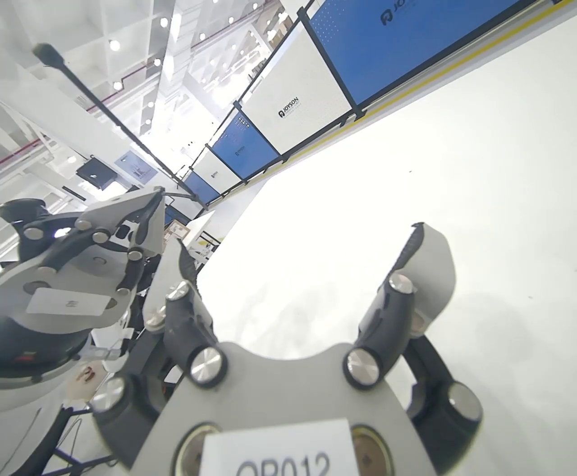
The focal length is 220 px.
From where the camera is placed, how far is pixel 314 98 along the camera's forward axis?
2.213 meters

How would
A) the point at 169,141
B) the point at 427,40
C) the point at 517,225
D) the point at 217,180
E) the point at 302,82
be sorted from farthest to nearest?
the point at 169,141 → the point at 217,180 → the point at 302,82 → the point at 427,40 → the point at 517,225

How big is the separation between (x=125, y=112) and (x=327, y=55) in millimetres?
5153

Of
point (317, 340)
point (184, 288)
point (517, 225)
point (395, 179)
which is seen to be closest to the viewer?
point (184, 288)

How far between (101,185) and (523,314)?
5168 mm

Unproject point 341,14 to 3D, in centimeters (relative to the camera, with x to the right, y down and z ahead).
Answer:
(40.8, -175.1, 163.6)

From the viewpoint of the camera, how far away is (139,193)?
145mm

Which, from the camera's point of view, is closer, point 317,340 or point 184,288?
point 184,288

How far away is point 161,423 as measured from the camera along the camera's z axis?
4.9 cm

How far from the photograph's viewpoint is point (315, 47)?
187.6 centimetres

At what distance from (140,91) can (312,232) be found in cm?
642.1

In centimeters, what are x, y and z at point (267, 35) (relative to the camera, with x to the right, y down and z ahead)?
(-58.1, -475.5, 492.8)

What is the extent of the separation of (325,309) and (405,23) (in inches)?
87.78

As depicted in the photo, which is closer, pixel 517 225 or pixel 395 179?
pixel 517 225

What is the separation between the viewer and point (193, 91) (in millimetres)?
5026

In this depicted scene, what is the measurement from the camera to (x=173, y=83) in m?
4.808

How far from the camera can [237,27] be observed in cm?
482.3

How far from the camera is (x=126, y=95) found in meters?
4.507

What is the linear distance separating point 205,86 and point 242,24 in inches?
66.39

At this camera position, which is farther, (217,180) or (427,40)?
(217,180)

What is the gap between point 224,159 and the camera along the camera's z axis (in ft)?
11.532

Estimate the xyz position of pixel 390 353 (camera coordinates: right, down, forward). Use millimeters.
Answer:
(30, 37, 61)

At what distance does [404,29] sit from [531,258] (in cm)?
219.3
